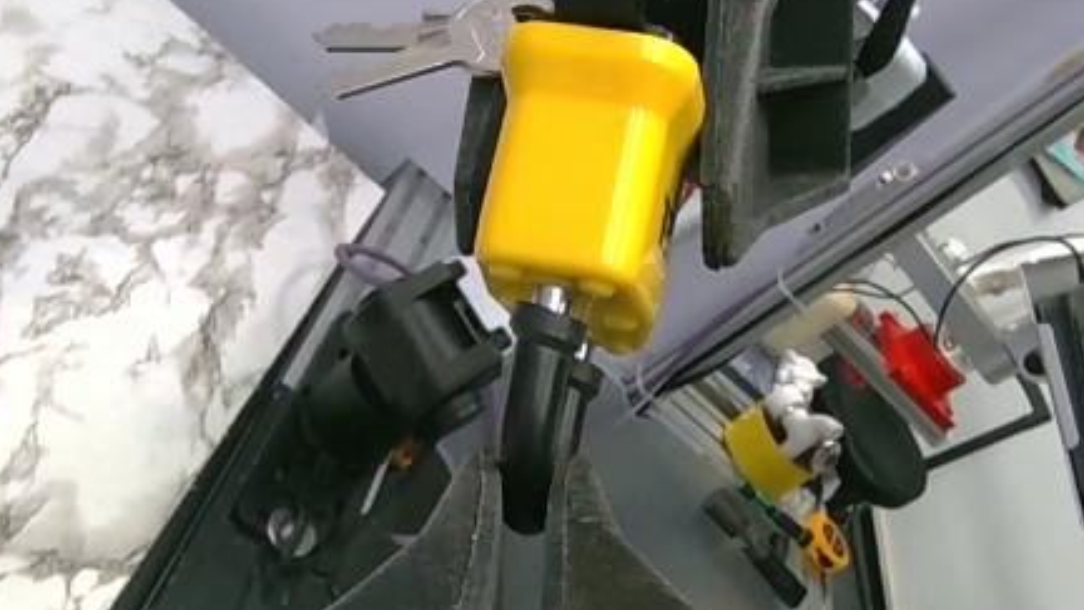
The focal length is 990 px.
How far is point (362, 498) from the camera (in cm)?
61.8
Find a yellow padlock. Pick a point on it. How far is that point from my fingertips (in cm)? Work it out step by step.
Where the fingertips would meet: pixel (536, 480), depth ~ 14.9 cm
Yellow padlock: pixel (603, 104), depth ~ 13.1 cm
Ahead = object depth - fingertip depth = 13.1 - 14.9 = -1.8 cm
Right of the fingertips ~ 1.0 cm
Down from the fingertips ~ -5.2 cm
Distance = sqrt(ahead**2 + right**2 + down**2) = sqrt((-1.8)**2 + 1.0**2 + (-5.2)**2) = 5.6 cm
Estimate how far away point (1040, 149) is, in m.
0.73
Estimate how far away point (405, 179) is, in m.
0.84
